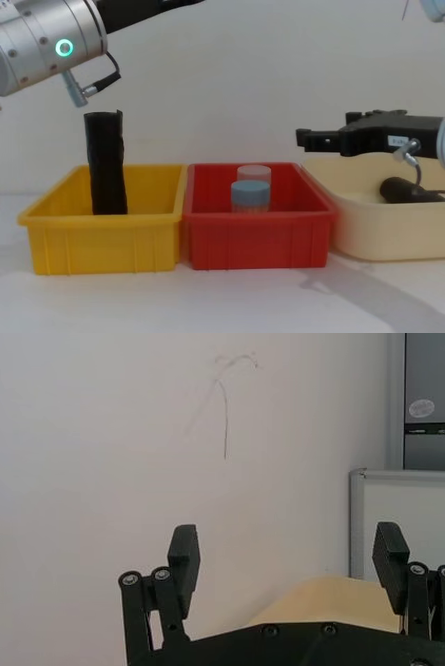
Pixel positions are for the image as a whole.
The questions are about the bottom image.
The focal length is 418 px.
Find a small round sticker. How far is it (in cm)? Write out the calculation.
Location: (422, 407)
Edges: (408, 410), (435, 406)
Span in pixels = sqrt((435 - 408)^2 + (410 - 406)^2) = 27 px
Real span: about 6.8 cm
Depth = focal length * real span / span in pixels = 418 * 6.8 / 27 = 105.3 cm
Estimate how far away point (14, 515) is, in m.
0.36
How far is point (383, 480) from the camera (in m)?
0.92
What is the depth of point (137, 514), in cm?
47.1
